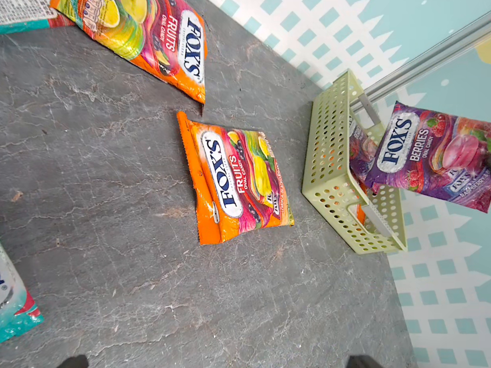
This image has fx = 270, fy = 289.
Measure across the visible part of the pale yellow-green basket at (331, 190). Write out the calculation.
Real span ~ 31.5 cm
Edge pixels: (325, 90), (367, 253)
Span in pixels = sqrt((367 - 325)**2 + (253 - 90)**2) = 168 px
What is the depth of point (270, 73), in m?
0.489
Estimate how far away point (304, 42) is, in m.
0.572
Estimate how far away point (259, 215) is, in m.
0.323
